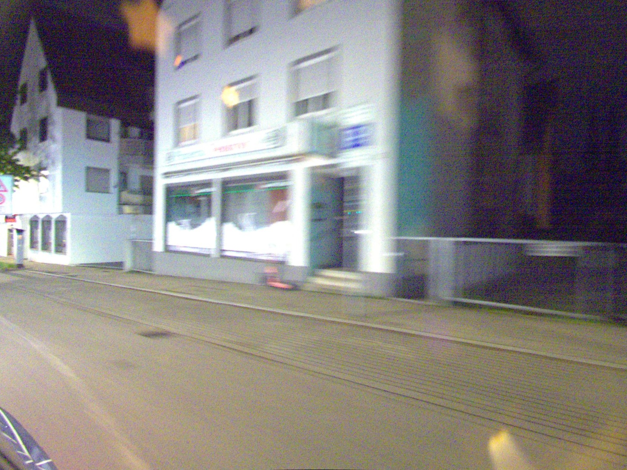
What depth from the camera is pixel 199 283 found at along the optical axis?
41.4 feet

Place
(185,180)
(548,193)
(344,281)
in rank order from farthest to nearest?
(548,193)
(185,180)
(344,281)

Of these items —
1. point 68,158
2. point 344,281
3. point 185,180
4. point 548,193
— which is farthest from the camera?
point 548,193

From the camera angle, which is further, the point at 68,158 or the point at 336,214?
the point at 68,158

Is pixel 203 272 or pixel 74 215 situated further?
pixel 74 215

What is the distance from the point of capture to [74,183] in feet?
70.5

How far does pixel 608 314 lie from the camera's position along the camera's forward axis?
275 inches

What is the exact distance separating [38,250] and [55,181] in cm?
679

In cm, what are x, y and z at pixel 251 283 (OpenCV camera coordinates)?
(-185, 142, 1177)

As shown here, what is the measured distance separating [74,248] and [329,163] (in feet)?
60.2

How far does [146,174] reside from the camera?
25529mm

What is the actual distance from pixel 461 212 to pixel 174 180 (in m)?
10.2

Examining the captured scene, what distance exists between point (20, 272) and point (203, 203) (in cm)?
1077

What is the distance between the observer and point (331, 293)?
9777 millimetres

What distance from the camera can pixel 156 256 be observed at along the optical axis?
1825 centimetres

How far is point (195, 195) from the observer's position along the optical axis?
14.1m

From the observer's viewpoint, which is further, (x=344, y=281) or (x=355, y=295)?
(x=344, y=281)

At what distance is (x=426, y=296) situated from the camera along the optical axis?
31.9ft

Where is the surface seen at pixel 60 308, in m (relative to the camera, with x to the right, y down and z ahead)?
(-5.88, 1.65, 9.22)

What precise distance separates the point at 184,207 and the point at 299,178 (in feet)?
23.0

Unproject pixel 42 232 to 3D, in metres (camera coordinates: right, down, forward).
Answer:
(-16.95, -0.17, 24.88)

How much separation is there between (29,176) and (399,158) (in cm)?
2270

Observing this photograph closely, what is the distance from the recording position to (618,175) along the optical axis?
157 ft
